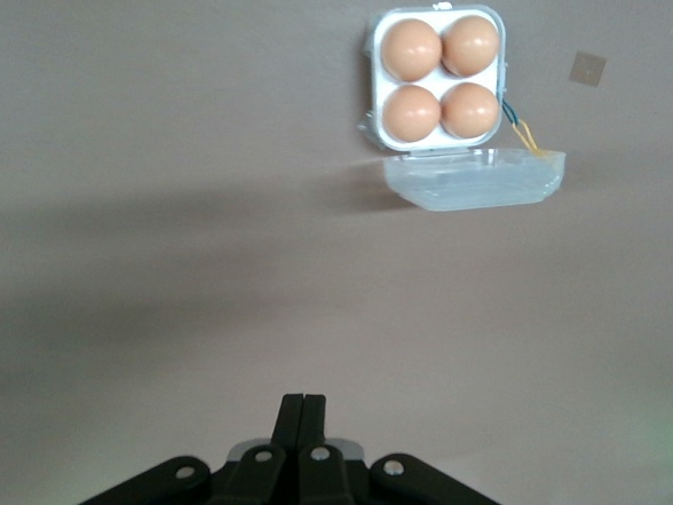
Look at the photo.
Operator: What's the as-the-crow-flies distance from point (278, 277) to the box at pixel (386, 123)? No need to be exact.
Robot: 16 cm
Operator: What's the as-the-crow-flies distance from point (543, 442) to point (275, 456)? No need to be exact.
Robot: 49 cm
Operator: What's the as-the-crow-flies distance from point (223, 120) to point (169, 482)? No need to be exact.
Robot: 29 cm
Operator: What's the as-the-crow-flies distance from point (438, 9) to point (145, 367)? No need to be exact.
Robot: 38 cm
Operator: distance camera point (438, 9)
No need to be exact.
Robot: 31 cm
